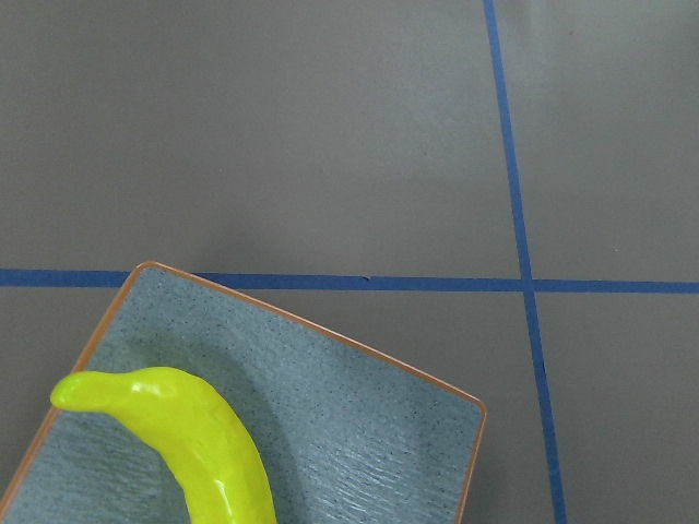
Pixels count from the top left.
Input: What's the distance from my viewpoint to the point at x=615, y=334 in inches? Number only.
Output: 16.5
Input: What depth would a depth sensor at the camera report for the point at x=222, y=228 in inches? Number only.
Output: 13.2
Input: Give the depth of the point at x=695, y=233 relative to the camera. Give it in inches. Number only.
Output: 18.8
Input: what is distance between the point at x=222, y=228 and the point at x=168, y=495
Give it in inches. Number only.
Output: 6.4
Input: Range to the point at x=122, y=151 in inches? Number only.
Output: 12.9
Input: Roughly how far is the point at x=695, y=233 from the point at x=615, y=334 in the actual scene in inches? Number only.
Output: 5.9
